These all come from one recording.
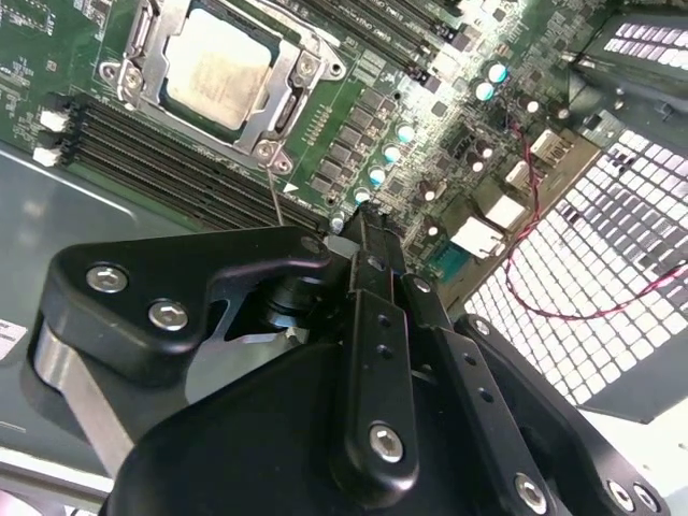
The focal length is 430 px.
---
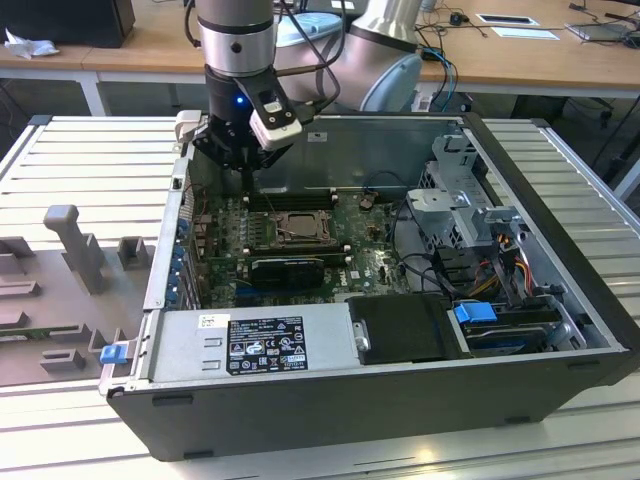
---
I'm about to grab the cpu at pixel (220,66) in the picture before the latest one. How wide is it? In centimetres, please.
4.4 centimetres
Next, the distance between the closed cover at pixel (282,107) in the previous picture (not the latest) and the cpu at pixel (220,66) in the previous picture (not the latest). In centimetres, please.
3.3 centimetres
